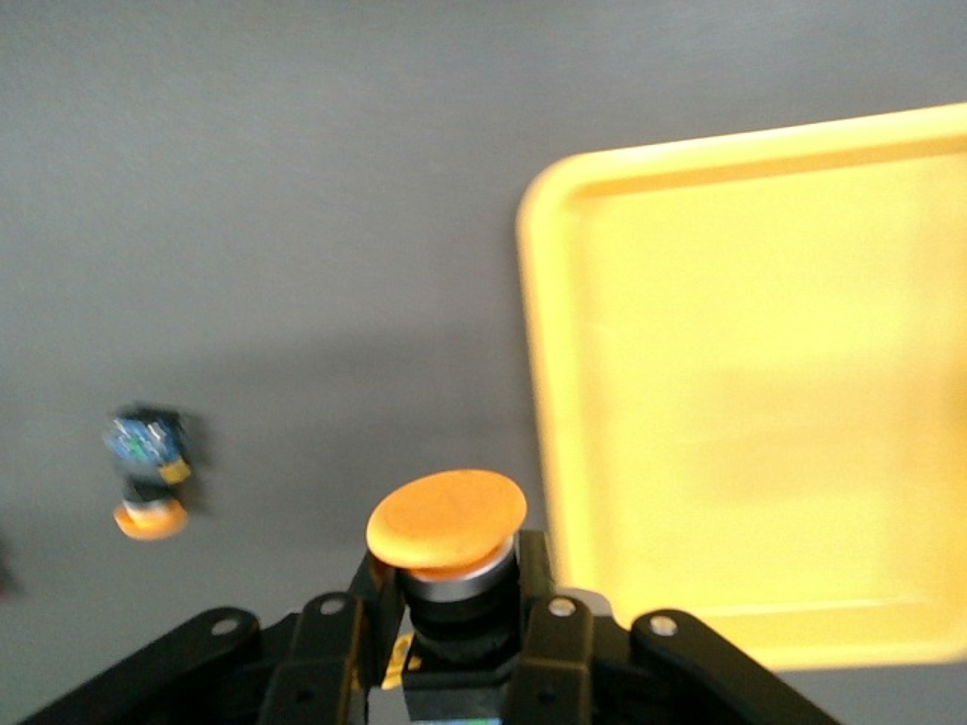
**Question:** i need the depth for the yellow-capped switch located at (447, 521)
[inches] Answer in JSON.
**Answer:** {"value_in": 6}

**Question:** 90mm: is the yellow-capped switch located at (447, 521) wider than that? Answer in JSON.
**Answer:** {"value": false}

